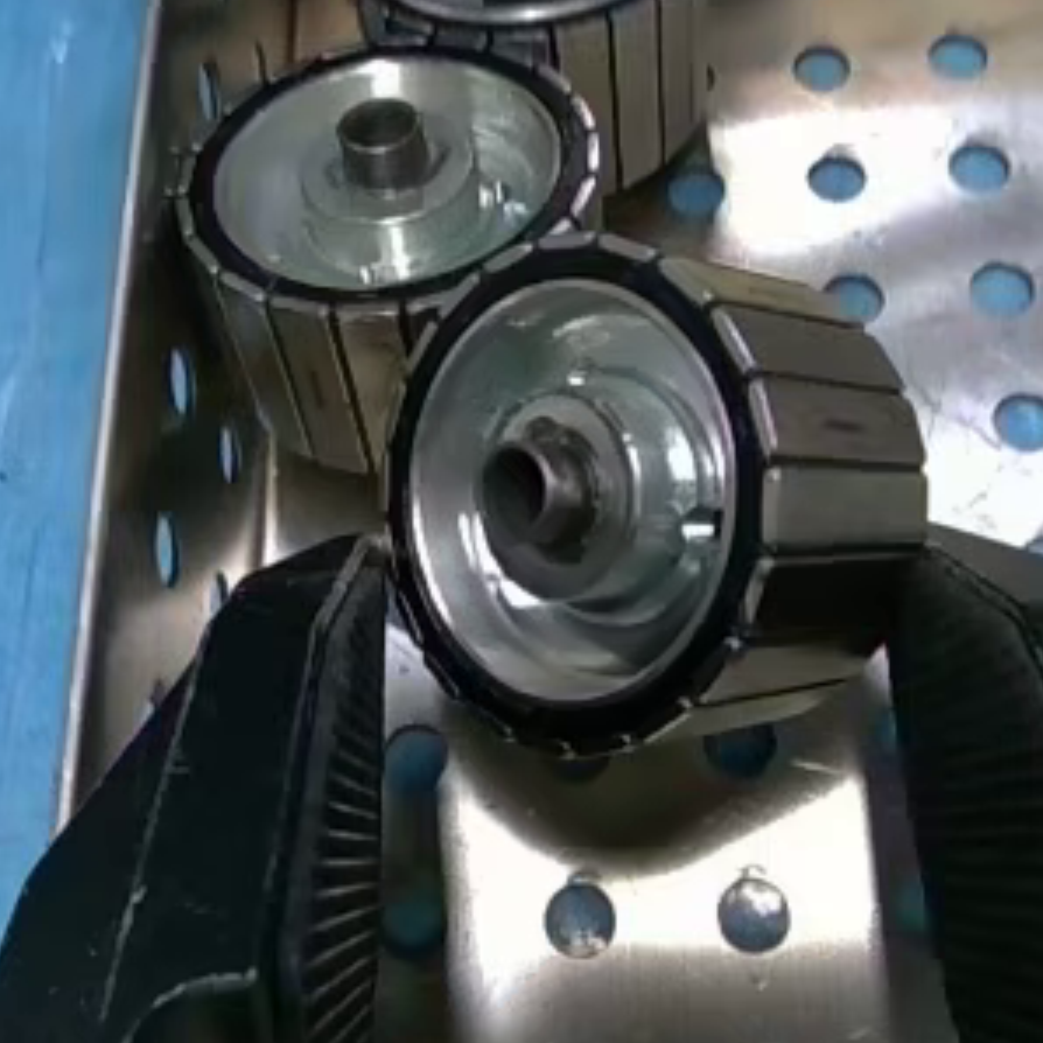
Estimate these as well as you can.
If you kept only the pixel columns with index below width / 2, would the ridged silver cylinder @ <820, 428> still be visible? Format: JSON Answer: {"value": "no"}
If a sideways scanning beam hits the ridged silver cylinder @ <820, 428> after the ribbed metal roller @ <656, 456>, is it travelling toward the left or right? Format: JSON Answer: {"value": "right"}
